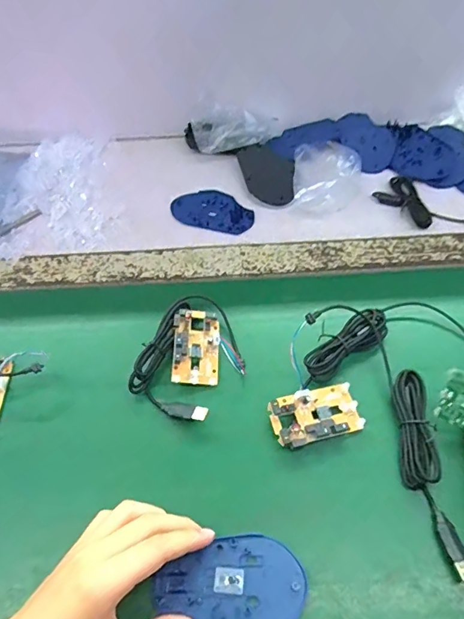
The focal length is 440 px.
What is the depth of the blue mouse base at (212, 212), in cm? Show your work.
Edges: (170, 203), (254, 221)
Physical size ~ 10.9 cm
Size in pixels = sqrt((254 - 170)**2 + (221 - 203)**2) = 86 px
Depth = focal length * physical size / size in pixels = 440 * 10.9 / 86 = 55.8 cm
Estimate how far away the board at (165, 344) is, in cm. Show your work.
Edges: (223, 310), (159, 409)
Physical size ~ 11.5 cm
Size in pixels = sqrt((223 - 159)**2 + (409 - 310)**2) = 118 px
Depth = focal length * physical size / size in pixels = 440 * 11.5 / 118 = 42.9 cm
